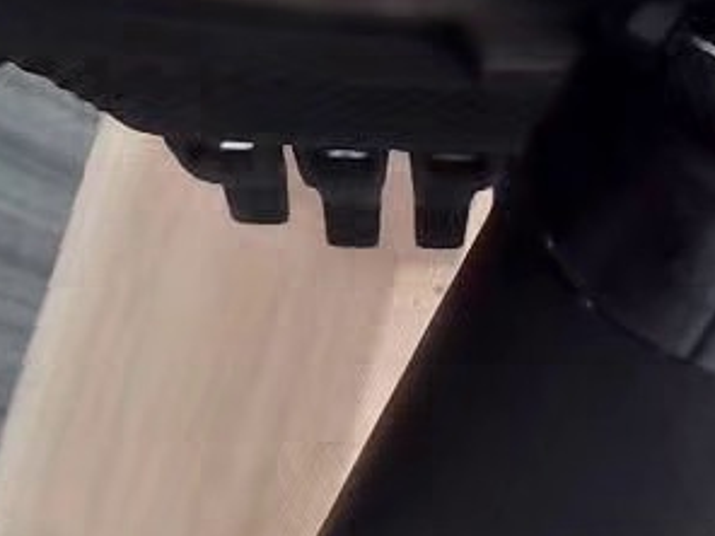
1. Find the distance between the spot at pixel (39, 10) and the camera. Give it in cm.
Roughly 5.6 cm.
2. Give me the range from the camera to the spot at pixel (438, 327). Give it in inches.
It's 2.5 in away.
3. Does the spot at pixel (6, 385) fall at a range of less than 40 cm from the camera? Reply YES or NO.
NO.
